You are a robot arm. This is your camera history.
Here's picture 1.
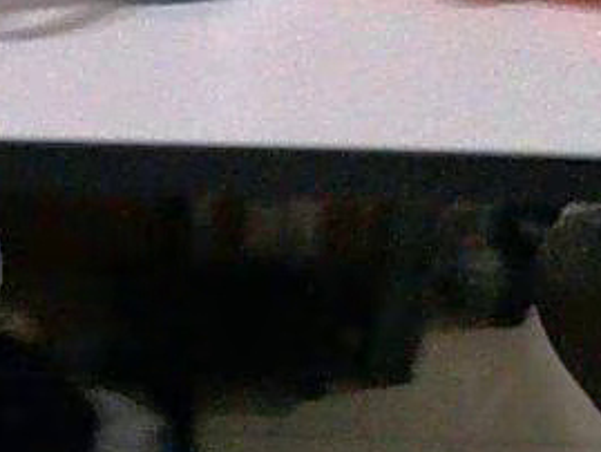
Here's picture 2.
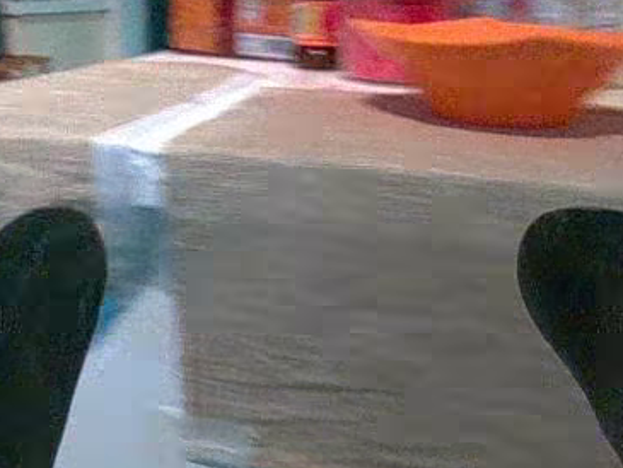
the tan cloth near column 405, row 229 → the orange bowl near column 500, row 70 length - 4.6in
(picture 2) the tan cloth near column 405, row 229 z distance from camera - 12.5in
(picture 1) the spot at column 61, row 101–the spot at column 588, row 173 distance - 5.7in
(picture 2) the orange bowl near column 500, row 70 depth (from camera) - 14.7in
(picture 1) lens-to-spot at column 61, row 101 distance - 9.8in
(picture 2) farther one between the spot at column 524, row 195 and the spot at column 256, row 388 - the spot at column 256, row 388
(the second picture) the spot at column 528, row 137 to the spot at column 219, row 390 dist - 8.5in
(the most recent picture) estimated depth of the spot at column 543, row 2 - 22.8in
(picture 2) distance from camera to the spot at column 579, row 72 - 14.5in
